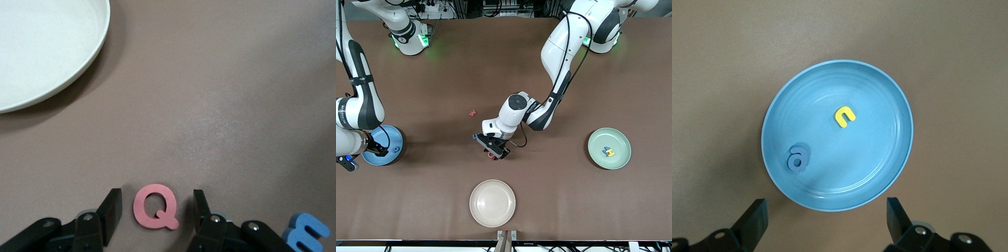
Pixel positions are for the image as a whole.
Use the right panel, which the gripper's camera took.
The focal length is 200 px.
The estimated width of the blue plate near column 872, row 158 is 19.3 centimetres.
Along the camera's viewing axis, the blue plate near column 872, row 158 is 29.1 centimetres out.
